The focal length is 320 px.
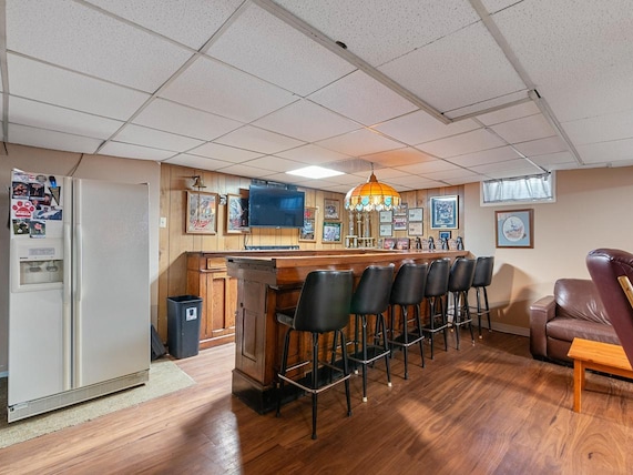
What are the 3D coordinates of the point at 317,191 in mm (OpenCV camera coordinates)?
(29, -848, 5945)

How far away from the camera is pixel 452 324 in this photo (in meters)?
3.98

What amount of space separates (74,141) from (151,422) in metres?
2.57

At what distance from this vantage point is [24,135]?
2947 millimetres

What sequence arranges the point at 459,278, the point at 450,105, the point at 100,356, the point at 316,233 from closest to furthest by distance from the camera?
the point at 450,105
the point at 100,356
the point at 459,278
the point at 316,233

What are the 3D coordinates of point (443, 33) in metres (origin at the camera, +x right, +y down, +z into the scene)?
(0.58, -0.92, 1.43)

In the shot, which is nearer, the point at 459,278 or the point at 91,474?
the point at 91,474

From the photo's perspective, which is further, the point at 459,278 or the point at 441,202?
the point at 441,202

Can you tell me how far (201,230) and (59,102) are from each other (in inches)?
90.5

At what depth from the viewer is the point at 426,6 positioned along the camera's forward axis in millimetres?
1266

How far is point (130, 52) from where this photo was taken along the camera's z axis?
1645 mm

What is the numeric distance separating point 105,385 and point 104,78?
2400 millimetres

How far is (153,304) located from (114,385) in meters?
1.23

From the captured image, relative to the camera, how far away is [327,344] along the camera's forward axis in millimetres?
3070

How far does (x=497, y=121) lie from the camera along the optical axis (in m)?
2.48

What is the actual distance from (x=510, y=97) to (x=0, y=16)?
2642mm

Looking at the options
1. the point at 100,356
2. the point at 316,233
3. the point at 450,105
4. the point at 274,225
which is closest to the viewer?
the point at 450,105

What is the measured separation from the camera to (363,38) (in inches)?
58.3

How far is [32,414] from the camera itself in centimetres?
248

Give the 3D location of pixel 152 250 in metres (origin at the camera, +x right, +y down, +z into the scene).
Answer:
(-1.96, 0.15, 3.94)

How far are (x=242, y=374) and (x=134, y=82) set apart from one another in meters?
2.26

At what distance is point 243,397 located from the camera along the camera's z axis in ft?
8.80
